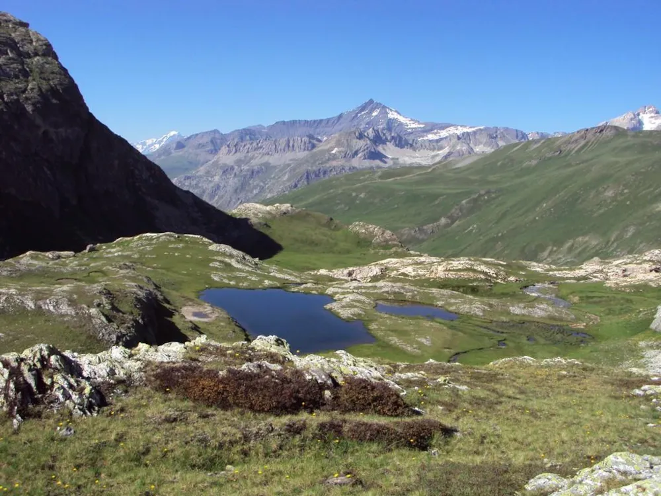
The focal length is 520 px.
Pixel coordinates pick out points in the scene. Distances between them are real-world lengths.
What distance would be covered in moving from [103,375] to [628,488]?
29.3 metres

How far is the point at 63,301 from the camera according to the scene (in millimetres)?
76438

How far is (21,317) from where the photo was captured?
72.4 m

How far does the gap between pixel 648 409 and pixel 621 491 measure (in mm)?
28098

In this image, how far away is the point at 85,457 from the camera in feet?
83.6

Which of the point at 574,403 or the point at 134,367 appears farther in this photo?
the point at 574,403

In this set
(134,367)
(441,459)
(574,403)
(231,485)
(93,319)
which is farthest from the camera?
(93,319)

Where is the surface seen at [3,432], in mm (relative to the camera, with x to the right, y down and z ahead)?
(-16550, 9354, 26500)

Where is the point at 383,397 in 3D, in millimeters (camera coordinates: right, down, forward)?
(3660, 10298, 36000)

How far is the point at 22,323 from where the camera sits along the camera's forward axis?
2795 inches

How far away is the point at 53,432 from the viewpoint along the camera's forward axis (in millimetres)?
27047

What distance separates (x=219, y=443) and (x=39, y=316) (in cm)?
5668

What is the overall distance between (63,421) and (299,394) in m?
13.7

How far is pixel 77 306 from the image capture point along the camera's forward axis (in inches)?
2985

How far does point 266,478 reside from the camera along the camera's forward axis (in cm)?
2511

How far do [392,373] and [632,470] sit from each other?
2737cm

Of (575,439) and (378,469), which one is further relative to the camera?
(575,439)

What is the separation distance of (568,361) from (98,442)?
208 ft

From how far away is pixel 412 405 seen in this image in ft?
126

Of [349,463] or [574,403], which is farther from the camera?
[574,403]

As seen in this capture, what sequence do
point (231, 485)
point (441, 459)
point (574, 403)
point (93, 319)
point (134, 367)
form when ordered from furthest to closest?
point (93, 319) > point (574, 403) > point (134, 367) > point (441, 459) > point (231, 485)

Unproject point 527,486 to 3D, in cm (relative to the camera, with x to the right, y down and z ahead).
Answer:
(881, 1067, 2344)

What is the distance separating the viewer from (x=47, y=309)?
74688 millimetres
